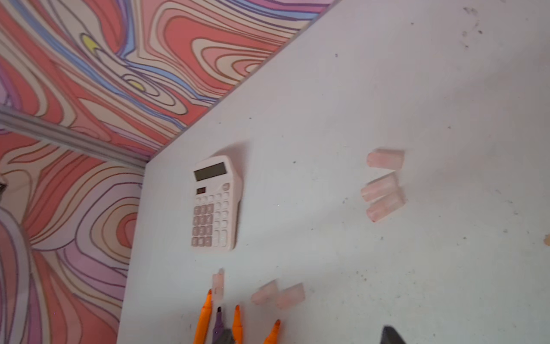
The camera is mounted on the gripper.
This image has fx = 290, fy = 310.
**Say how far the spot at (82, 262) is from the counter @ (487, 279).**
82.8 centimetres

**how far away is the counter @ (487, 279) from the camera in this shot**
21.3 centimetres

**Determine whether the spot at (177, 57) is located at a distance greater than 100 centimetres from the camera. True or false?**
false

